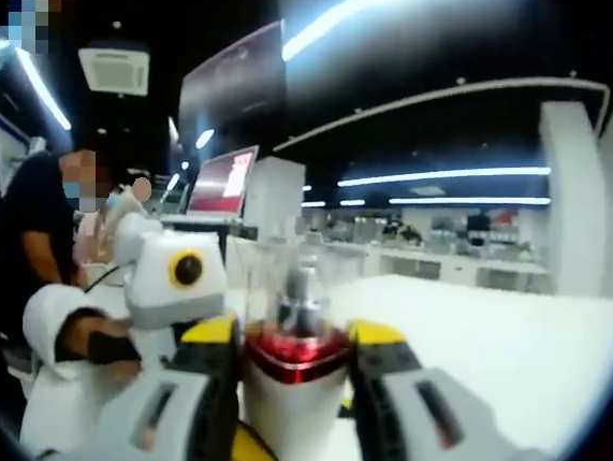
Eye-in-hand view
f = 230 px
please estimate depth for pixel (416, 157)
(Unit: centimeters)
I'd say 409.3 cm.
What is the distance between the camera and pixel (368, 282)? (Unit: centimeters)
About 84.7 cm from the camera.
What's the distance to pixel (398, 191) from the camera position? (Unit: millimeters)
It's roughly 4988 mm from the lens.
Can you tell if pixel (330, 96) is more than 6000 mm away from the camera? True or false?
false
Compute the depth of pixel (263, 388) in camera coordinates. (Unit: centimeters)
Looks like 8.3 cm.
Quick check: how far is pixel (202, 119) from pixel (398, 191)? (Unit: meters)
That's roughly 4.998 m.
